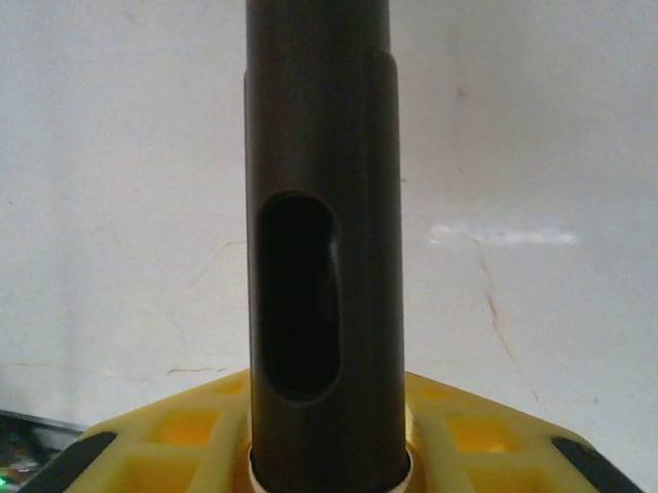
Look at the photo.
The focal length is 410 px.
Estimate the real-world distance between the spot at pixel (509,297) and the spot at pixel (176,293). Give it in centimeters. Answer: ~14.3 cm
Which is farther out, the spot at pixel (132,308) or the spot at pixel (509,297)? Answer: the spot at pixel (132,308)
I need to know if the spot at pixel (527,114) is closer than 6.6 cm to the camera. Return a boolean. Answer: false
